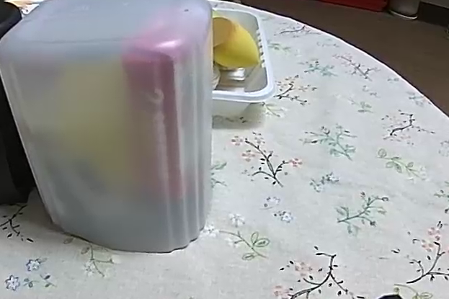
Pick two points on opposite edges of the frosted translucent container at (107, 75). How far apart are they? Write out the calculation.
True size: about 9.8 cm
Opposite edges: (16, 120), (210, 120)
Size in the image = 210 - 16 = 194 px
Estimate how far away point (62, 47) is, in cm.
18.6
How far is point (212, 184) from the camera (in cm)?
29.4
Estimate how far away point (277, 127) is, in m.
0.346
